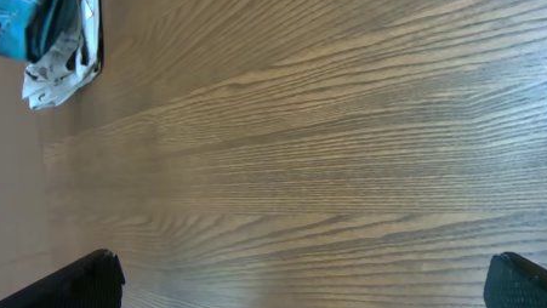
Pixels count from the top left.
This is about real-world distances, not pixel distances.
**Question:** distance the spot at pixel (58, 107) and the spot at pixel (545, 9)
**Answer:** It's about 905 mm.

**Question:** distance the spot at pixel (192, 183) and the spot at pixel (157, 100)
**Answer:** It's about 144 mm.

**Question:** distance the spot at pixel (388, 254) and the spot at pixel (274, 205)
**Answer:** It's about 141 mm.

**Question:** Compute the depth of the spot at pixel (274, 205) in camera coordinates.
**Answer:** 440 mm from the camera.

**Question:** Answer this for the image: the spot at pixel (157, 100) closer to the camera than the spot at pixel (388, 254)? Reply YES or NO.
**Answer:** NO

